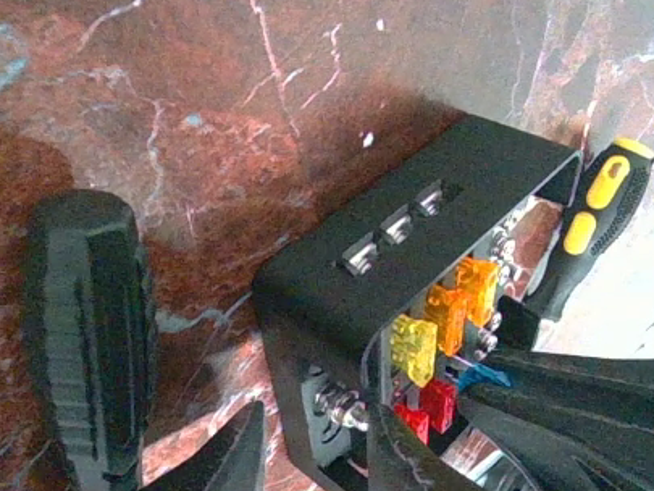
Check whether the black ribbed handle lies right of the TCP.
No
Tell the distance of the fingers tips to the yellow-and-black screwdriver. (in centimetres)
17.9 cm
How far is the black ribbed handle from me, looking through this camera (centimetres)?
9.3 cm
